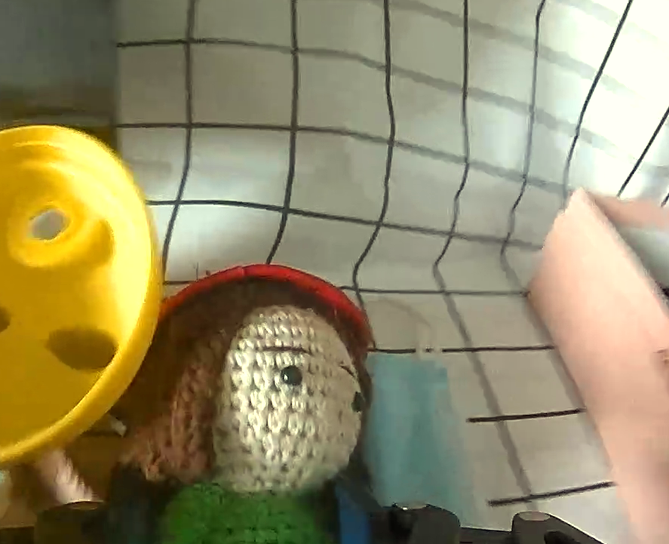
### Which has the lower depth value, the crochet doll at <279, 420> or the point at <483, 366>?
crochet doll at <279, 420>

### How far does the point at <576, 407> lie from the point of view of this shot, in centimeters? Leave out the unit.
21.9

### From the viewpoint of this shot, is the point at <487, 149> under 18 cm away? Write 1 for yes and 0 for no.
0

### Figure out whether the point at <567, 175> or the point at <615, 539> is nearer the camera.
point at <615, 539>

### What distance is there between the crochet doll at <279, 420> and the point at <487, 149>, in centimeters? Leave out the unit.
20.8

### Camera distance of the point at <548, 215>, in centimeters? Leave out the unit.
29.7

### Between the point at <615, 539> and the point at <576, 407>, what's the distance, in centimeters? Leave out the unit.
6.2

